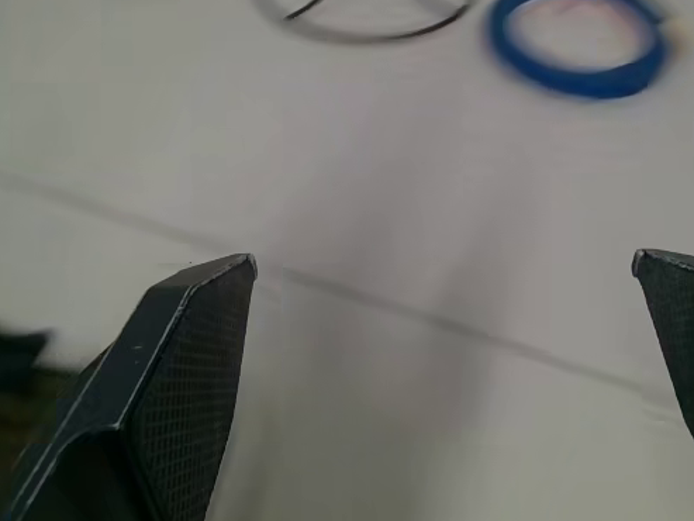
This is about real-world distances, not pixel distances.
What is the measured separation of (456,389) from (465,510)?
0.05 metres

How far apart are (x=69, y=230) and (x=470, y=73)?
0.25 m

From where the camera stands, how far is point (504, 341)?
0.782 feet

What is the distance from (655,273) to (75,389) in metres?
0.09

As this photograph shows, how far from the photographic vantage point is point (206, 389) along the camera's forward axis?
0.253 ft

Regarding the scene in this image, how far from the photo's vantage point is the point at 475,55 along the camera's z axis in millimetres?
354

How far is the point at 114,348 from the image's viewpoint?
67mm

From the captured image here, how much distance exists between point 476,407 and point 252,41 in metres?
0.27

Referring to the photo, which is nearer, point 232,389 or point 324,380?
point 232,389

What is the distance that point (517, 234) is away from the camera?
271 millimetres

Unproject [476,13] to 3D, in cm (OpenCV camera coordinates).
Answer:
(9.1, -17.4, 38.1)

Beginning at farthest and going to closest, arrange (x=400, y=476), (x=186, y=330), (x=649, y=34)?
1. (x=649, y=34)
2. (x=400, y=476)
3. (x=186, y=330)

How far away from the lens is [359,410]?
0.721 ft

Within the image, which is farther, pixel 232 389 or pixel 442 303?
pixel 442 303

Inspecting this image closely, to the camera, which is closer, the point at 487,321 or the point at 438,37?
the point at 487,321

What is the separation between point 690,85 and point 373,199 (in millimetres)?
226

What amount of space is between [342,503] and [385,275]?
0.331ft

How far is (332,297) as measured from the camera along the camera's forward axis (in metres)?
0.25

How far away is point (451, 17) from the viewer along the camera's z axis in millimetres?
378

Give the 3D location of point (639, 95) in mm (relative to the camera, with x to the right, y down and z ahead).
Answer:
(182, -102, 332)

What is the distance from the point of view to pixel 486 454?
0.21 meters

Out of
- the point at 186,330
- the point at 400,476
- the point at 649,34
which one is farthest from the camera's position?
the point at 649,34

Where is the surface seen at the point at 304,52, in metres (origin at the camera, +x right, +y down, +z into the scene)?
(-0.027, -0.134, 0.354)
